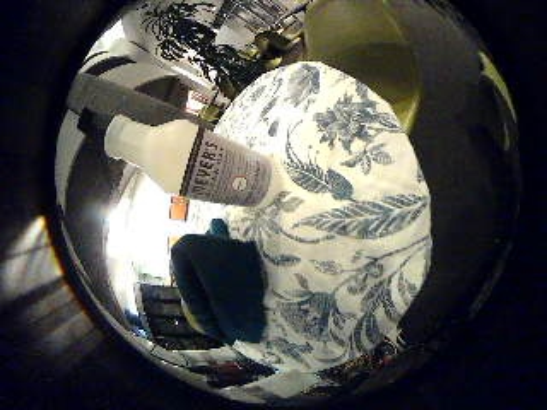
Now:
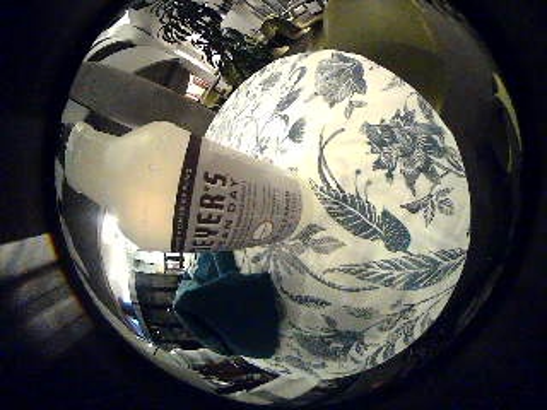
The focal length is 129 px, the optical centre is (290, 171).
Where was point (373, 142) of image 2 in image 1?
[320, 124]
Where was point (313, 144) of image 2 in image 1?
[283, 135]
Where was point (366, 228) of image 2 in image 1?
[317, 184]
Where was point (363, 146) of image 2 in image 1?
[314, 128]
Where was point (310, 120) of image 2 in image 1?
[282, 118]
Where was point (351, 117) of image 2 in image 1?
[307, 110]
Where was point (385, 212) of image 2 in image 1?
[329, 170]
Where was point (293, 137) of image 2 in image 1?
[271, 133]
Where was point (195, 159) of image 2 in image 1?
[201, 135]
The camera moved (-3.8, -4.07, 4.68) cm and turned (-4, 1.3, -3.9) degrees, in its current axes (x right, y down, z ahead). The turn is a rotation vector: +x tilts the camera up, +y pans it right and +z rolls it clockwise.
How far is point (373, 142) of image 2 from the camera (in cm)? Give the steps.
In image 1: (320, 124)
Lens distortion: too large to triangulate
Depth by eye: about 10.6 cm
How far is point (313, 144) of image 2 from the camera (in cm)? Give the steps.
In image 1: (283, 135)
Lens distortion: small
With the camera's turn undone = (283, 135) rotated by (4, -1.3, 3.9) degrees = (283, 125)
Parallax in x = 283 - 313 = -30 px
Pixels from centre = 283 - 290 = -7 px
Depth = (focal length * move right - pixels from centre * move ahead) / parallax = (129 * (-3.8) - (-7) * 4.68) / (-30) = (-490.2 - (-32.76)) / (-30) = -457.44 / (-30) = 15.2 cm
